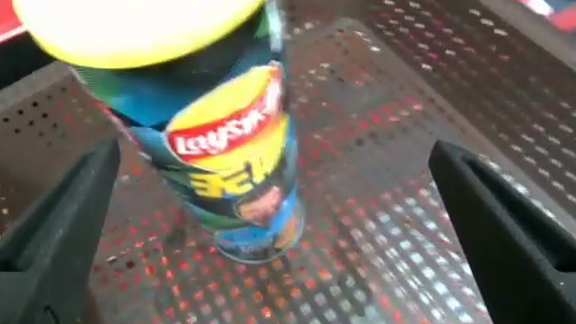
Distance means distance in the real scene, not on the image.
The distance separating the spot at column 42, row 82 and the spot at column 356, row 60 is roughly 25 cm.
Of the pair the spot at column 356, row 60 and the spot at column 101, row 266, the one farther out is the spot at column 356, row 60.
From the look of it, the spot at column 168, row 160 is 15 cm from the camera.
